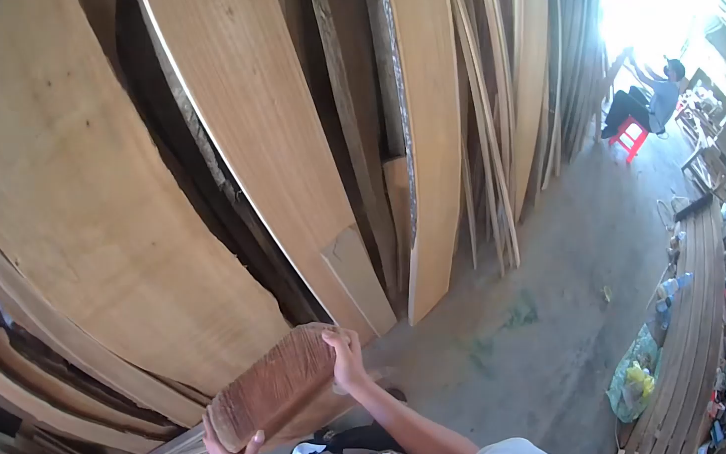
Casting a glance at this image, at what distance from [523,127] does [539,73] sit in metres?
0.286

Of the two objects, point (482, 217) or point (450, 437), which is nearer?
point (450, 437)

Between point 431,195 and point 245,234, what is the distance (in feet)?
2.034

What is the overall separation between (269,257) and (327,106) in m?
0.535

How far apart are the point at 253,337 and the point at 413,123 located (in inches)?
36.23

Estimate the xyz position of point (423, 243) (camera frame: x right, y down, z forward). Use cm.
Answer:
(22.2, 5.9, 111.0)

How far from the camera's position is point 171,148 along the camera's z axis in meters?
0.688

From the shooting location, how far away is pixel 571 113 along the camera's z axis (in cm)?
190.2

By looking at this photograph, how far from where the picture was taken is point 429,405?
51.90 inches

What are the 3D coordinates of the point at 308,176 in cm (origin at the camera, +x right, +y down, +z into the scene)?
(-13.7, -12.4, 74.8)

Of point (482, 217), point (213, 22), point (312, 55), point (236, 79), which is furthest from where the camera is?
point (482, 217)

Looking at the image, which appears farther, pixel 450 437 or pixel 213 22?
pixel 213 22

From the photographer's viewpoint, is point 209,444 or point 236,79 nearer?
point 209,444

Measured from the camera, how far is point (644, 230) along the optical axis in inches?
66.97

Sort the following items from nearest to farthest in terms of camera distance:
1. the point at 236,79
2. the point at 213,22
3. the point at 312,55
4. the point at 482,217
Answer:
the point at 213,22
the point at 236,79
the point at 312,55
the point at 482,217

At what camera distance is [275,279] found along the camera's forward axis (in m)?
1.075

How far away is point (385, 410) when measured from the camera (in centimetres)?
40.5

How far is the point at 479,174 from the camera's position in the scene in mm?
1646

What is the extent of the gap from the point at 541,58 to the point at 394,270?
1.232m

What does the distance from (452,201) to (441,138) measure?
31.2 cm

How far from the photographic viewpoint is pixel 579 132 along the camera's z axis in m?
2.127

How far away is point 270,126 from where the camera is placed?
0.607 m

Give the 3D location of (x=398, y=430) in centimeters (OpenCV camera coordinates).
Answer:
(5.1, 30.8, 38.8)
